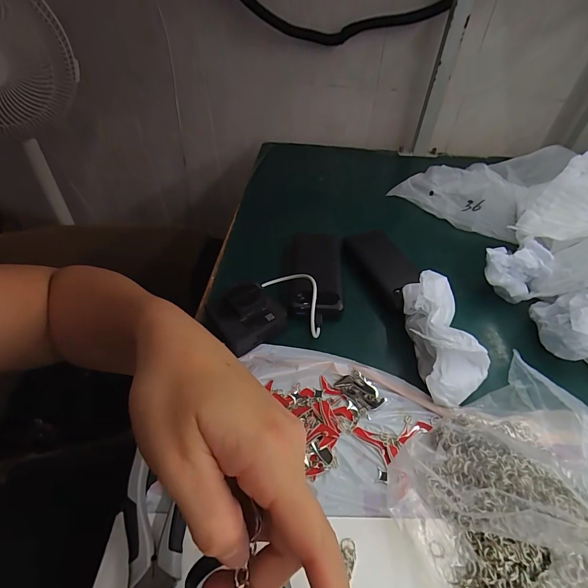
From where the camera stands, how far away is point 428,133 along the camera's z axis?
0.734 m

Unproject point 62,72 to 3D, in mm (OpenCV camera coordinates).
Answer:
(-463, -443, 683)

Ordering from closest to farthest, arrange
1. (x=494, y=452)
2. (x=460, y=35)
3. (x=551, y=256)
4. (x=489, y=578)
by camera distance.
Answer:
(x=489, y=578), (x=494, y=452), (x=551, y=256), (x=460, y=35)

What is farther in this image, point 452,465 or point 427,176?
point 427,176

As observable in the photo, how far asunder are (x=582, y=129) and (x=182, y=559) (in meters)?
0.989

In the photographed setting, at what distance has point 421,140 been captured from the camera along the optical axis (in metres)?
0.756

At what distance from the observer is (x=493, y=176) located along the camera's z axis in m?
0.593

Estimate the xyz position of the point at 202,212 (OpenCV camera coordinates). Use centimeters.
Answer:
(-29.1, -25.8, 107.1)

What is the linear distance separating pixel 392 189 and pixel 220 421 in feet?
2.047

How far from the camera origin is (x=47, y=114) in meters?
0.692

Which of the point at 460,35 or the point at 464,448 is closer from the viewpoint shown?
the point at 464,448

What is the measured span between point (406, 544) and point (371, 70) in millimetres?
876

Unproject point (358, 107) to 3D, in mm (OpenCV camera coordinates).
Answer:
(168, -485, 872)

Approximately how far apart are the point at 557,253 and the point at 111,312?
0.533 meters

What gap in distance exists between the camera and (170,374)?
0.148 meters

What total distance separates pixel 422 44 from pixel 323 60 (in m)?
0.218

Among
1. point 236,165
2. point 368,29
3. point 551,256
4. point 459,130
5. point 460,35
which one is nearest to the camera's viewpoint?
point 551,256

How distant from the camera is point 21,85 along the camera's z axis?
653 millimetres

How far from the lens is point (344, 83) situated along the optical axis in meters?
0.808

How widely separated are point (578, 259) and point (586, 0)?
1.857 feet

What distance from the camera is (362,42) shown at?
0.732m

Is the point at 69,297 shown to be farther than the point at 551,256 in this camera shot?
No

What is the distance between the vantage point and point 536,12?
646 mm
